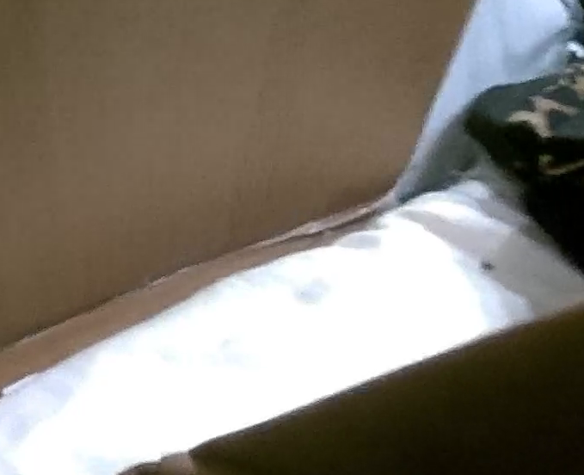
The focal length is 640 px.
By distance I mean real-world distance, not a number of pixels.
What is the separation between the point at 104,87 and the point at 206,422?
10.3 centimetres

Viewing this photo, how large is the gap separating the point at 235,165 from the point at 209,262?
0.04 meters

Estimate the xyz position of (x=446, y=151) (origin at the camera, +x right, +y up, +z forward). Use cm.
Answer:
(8.6, 5.0, 34.5)

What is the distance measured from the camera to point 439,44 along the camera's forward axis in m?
0.26

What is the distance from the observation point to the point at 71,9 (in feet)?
0.50

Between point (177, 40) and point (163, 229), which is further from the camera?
point (163, 229)

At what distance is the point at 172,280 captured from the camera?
24.2 cm

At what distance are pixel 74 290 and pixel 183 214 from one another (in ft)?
0.16

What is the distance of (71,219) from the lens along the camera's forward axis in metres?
0.20

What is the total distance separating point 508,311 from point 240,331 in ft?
0.35

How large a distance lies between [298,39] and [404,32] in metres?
0.05

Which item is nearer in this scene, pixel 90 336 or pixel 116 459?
pixel 116 459

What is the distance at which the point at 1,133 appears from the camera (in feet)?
0.53

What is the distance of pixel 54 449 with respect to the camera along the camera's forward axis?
166 mm

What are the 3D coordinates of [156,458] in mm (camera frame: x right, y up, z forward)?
(-37, -61, 167)

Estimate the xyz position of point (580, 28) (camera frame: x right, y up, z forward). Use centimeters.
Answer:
(21.1, 15.8, 41.2)

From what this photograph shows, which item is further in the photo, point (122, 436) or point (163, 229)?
point (163, 229)

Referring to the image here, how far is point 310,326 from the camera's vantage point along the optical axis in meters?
0.21

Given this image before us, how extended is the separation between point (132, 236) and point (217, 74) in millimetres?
65

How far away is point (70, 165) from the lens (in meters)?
0.18

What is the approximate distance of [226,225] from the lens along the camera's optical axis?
248mm
